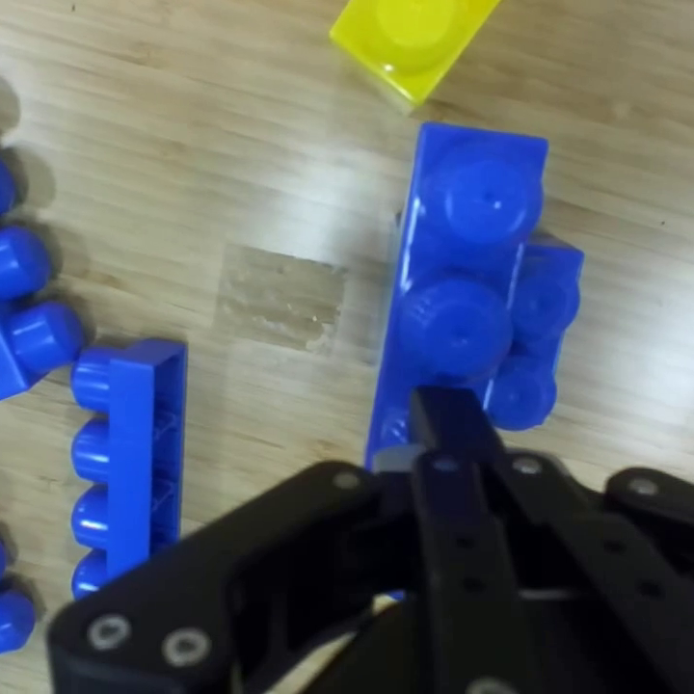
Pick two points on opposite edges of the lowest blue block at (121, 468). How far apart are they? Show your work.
Physical size ≈ 4.4 cm
Endpoints: (75, 468), (181, 468)
Size in pixels = 181 - 75 = 106 px
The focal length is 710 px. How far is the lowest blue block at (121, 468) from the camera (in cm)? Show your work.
Distance = focal length * physical size / size in pixels = 710 * 4.4 / 106 = 29.5 cm
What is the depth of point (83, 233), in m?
0.289
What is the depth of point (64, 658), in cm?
7.9
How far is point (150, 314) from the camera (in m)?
0.297
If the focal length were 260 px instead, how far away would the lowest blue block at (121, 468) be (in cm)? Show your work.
Distance = focal length * physical size / size in pixels = 260 * 4.4 / 106 = 10.8 cm
